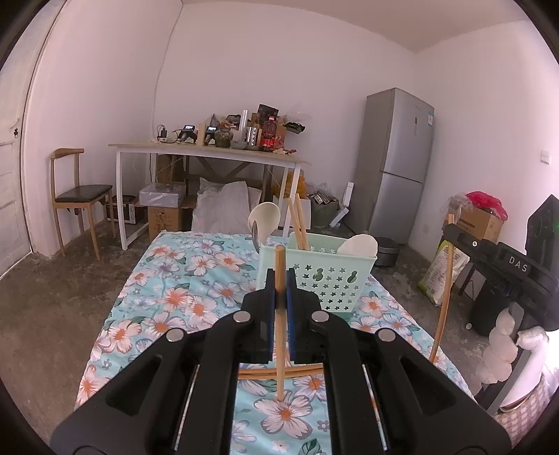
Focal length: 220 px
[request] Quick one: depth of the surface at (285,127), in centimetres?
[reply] It's roughly 197.0 cm from the lens.
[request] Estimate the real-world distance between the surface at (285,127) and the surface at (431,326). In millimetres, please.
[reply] ~2059 mm
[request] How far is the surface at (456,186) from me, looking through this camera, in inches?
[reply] I'd estimate 60.6 in.
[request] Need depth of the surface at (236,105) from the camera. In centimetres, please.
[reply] 205.9 cm or so.
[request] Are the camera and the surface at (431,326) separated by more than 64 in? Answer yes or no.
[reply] No
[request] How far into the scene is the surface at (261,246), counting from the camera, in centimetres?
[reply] Depth: 29.3 cm.
